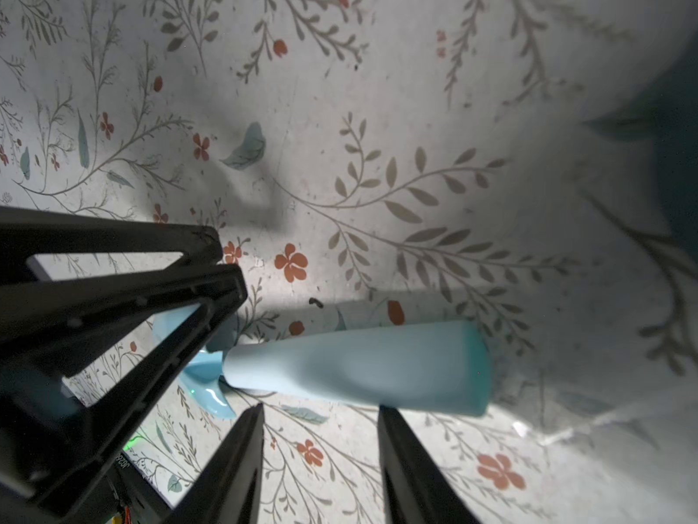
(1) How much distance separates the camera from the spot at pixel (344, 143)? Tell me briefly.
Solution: 100 millimetres.
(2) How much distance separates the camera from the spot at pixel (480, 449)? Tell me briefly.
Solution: 108 millimetres.
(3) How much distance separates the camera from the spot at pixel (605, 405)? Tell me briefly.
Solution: 88 millimetres.
